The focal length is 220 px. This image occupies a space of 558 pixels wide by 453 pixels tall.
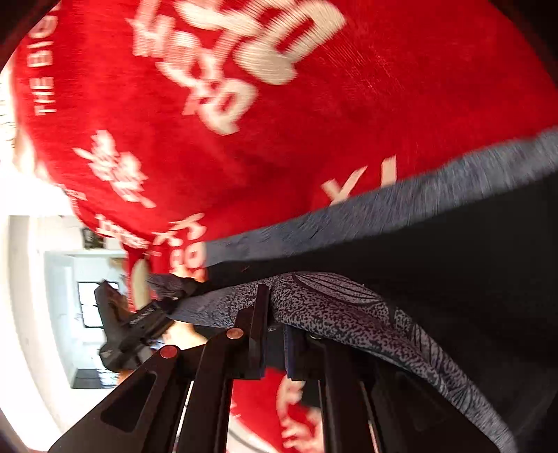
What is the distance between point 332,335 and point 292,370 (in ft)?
0.07

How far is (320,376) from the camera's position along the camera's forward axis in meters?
0.06

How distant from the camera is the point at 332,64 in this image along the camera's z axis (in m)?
0.13

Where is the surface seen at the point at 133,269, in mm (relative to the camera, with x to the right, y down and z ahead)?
(-1017, 239, 1294)

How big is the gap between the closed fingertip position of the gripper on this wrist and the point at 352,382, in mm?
81

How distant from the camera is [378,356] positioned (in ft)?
0.21

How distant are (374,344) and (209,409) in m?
0.06

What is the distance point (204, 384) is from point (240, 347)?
0.080 feet

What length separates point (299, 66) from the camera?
0.14 meters

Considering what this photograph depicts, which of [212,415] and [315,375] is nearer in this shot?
[212,415]

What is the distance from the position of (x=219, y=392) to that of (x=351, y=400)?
0.128 feet

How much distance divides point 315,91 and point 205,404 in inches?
8.90

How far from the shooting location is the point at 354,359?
6.5 cm

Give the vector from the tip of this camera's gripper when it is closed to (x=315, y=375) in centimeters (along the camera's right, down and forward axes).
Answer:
(1.4, 1.3, -6.5)

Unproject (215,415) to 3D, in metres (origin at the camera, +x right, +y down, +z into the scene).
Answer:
(-0.016, 0.049, 0.042)

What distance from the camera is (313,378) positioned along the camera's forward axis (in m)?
0.06

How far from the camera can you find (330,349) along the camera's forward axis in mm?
69

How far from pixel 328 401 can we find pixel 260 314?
5.2cm

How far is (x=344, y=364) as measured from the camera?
0.06m

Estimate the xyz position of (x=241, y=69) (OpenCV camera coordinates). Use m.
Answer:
(-0.028, -0.147, 0.144)

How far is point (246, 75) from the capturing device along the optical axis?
15.1 centimetres
